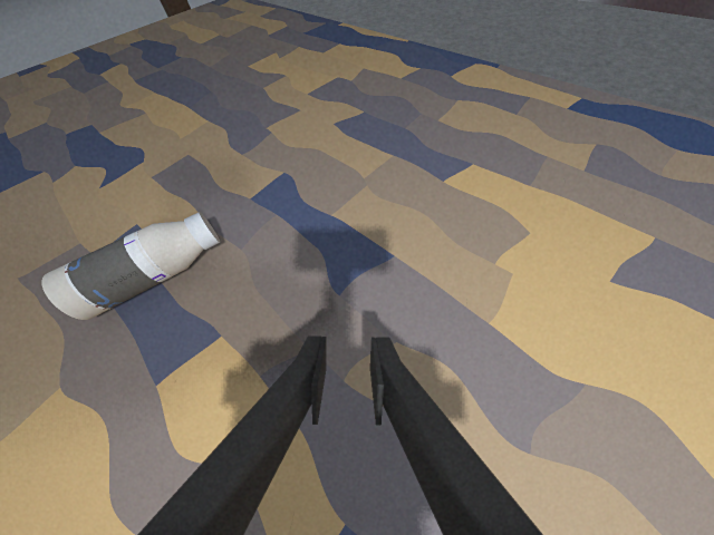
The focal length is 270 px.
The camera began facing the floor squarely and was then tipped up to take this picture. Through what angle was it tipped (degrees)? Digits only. 32
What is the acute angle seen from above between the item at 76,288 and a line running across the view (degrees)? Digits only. 34
